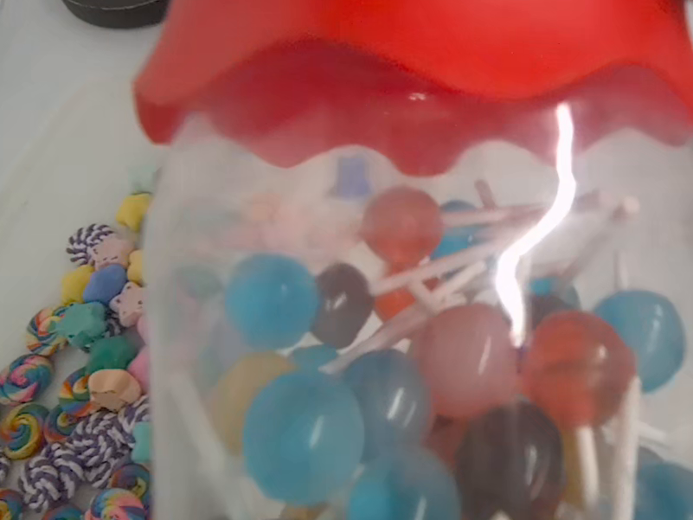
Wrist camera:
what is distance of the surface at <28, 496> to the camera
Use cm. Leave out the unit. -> 32
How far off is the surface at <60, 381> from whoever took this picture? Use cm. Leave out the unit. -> 35
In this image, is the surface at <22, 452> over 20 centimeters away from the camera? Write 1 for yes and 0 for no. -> 1
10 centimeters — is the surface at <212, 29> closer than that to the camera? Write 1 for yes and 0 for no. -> 1
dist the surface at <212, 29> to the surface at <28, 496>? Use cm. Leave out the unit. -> 32
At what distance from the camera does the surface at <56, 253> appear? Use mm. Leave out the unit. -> 383
